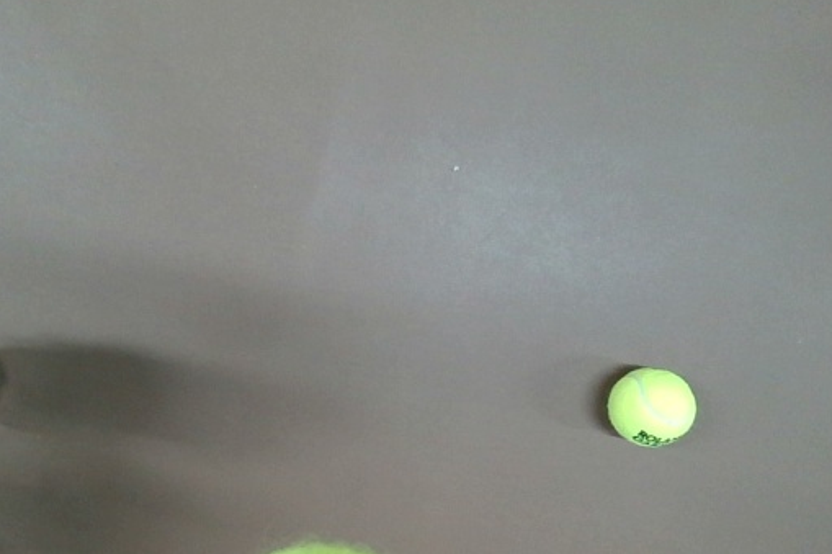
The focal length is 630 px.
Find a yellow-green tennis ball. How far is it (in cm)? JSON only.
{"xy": [653, 407], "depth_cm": 51.2}
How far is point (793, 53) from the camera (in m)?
0.507
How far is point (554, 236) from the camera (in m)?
0.541
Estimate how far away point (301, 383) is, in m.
0.569
